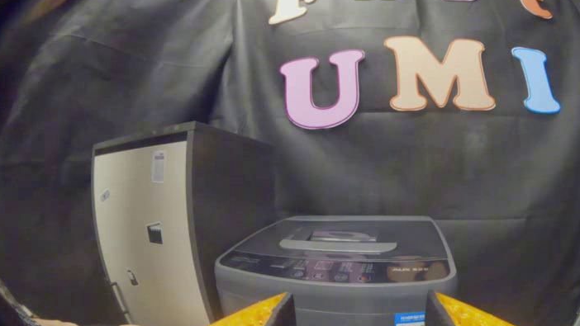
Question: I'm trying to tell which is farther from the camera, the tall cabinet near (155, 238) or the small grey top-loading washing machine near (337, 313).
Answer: the tall cabinet

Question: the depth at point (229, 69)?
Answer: roughly 98.9 cm

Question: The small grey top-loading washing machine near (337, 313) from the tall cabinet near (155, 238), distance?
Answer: roughly 32.1 cm

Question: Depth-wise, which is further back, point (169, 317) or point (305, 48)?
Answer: point (305, 48)

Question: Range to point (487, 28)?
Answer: roughly 63.3 cm

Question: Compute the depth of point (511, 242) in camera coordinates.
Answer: roughly 56.8 cm

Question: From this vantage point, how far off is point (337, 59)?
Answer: roughly 81.6 cm

